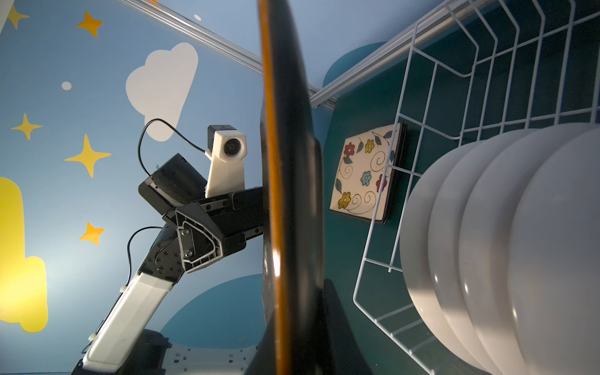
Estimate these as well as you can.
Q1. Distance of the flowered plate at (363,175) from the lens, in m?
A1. 0.531

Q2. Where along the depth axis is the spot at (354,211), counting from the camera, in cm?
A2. 51.2

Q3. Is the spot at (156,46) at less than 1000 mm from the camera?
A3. Yep

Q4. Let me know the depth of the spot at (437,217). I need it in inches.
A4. 6.8

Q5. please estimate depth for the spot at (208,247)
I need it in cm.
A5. 20.2

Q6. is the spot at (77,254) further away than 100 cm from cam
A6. Nope

